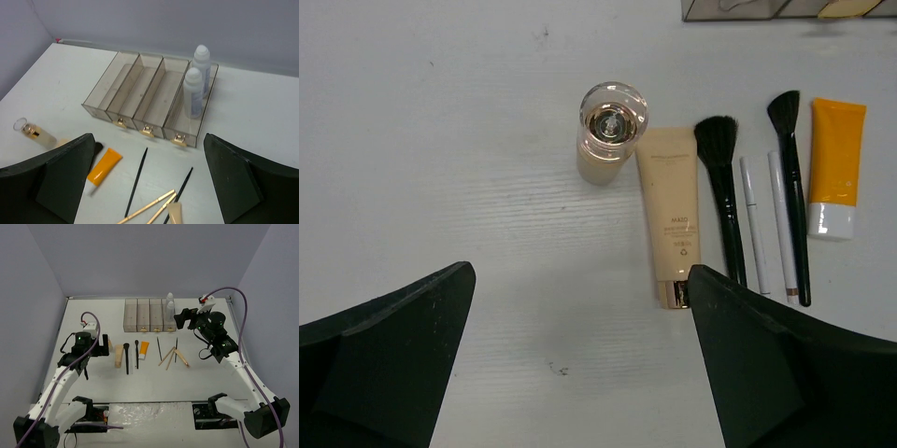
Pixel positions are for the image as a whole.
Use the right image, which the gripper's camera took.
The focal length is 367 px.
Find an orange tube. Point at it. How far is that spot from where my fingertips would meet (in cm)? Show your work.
Where the fingertips would meet: at (580, 271), depth ≈ 14.9 cm
Orange tube: at (836, 168), depth ≈ 29.0 cm
Forward = object depth - fingertip depth = 29.0 - 14.9 = 14.1 cm
Right of the fingertips ≈ 20.0 cm
Down from the fingertips ≈ -6.7 cm
Straight-line distance = sqrt(forward^2 + right^2 + down^2) = sqrt(14.1^2 + 20.0^2 + (-6.7)^2) = 25.4 cm
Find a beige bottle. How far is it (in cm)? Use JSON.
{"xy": [606, 131], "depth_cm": 19.3}
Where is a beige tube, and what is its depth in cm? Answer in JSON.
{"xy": [670, 210], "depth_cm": 27.4}
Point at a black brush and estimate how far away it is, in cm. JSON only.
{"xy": [720, 187], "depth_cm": 29.3}
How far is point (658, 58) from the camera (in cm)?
30.1
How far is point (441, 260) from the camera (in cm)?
28.6
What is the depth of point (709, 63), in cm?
30.3
